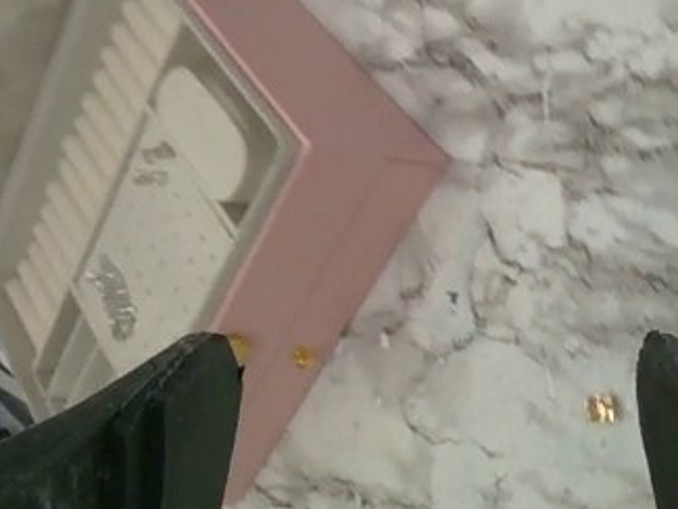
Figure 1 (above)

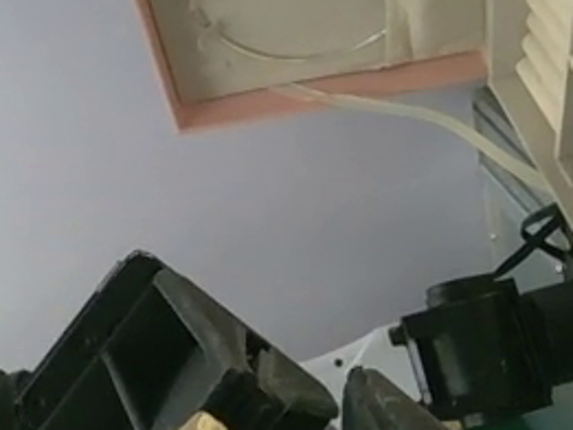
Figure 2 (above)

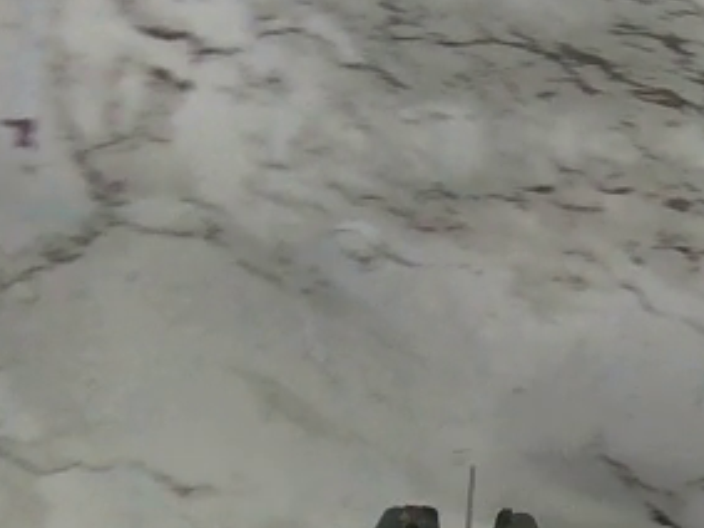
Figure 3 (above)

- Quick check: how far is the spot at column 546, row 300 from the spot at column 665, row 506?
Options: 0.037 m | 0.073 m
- 0.037 m
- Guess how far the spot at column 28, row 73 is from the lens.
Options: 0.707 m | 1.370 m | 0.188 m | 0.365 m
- 0.188 m
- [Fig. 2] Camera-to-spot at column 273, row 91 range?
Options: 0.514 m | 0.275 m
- 0.514 m
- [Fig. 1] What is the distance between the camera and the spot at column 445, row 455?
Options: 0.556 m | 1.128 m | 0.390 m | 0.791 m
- 0.390 m
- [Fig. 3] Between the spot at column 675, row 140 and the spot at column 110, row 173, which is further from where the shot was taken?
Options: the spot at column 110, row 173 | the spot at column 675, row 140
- the spot at column 110, row 173
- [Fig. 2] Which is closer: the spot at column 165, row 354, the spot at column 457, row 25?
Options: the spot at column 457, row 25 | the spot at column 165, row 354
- the spot at column 165, row 354
